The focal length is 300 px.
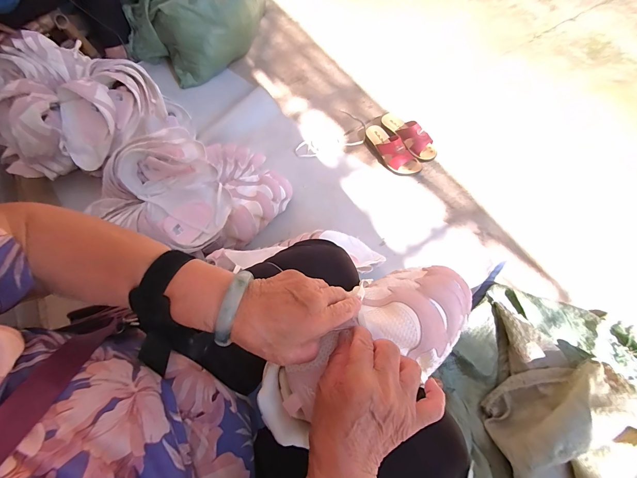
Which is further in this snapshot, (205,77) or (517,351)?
(205,77)

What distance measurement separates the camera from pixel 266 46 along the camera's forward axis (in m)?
1.237

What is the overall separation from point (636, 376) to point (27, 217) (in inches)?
42.70

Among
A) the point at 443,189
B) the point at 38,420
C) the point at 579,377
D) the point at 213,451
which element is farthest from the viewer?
the point at 443,189

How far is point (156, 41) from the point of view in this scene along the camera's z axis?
1104mm

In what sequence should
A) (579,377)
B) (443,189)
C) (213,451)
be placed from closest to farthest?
1. (213,451)
2. (579,377)
3. (443,189)

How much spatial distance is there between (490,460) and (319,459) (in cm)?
60.1

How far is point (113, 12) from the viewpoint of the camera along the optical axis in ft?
3.782

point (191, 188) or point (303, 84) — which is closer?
point (191, 188)

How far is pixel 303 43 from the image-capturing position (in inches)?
48.93

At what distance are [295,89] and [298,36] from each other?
306 millimetres

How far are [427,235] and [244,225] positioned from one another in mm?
511

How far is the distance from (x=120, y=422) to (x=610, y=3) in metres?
2.132

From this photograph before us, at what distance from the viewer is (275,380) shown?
33.0 cm

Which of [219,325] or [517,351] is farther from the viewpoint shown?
[517,351]

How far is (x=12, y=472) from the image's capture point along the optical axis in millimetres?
150

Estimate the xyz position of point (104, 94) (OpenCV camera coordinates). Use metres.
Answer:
(-0.542, -0.365, 0.752)

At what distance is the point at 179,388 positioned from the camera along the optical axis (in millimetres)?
304

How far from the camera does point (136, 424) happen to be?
21.1cm

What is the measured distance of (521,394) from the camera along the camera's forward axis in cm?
65.8

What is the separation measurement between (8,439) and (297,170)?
0.893 m

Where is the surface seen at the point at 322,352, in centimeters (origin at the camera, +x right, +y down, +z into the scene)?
(0.4, 11.6, 30.6)

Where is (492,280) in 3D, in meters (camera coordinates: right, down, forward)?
(0.471, 0.111, 0.805)
